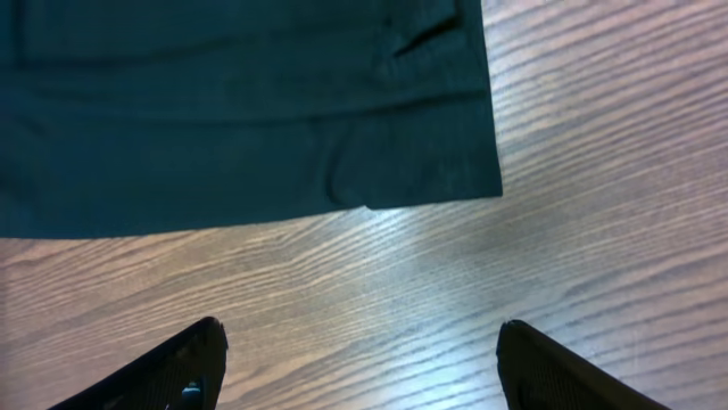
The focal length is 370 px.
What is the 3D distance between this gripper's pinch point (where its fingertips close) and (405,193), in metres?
0.15

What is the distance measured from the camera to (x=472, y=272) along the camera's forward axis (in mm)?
235

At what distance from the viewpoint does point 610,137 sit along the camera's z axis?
20.4 cm

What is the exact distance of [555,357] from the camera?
7.0cm

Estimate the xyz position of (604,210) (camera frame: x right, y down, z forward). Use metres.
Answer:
(0.140, 0.004, 0.210)

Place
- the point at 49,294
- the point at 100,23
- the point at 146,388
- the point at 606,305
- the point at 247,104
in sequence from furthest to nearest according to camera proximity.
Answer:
1. the point at 49,294
2. the point at 100,23
3. the point at 247,104
4. the point at 606,305
5. the point at 146,388

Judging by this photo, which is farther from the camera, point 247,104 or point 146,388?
point 247,104

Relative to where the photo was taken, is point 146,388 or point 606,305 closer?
point 146,388

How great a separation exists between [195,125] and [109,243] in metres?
0.14

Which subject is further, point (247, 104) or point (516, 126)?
point (247, 104)

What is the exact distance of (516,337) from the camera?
0.08 metres

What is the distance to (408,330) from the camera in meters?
0.25

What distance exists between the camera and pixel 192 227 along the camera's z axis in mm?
286

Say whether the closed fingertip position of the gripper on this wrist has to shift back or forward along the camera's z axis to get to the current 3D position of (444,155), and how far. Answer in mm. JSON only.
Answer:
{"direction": "forward", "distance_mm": 134}

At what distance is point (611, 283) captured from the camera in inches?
8.45

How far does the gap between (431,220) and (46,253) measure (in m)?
0.35

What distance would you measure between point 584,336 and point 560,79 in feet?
0.51

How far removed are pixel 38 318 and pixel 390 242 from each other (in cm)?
35.3

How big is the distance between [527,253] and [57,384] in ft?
1.45

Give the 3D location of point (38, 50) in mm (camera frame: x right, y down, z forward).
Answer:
(-265, -125, 300)

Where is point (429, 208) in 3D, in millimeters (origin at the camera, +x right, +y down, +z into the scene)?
(44, 4, 237)

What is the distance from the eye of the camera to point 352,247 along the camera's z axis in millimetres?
254

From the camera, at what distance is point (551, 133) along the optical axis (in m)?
0.21

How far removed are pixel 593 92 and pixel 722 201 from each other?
0.09 metres

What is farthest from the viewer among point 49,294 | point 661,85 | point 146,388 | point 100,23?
point 49,294

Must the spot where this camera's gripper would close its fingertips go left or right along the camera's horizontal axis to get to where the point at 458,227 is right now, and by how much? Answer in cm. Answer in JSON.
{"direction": "right", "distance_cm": 6.2}

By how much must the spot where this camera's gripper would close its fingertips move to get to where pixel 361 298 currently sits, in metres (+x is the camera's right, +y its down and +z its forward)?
(0.001, 0.032, 0.163)
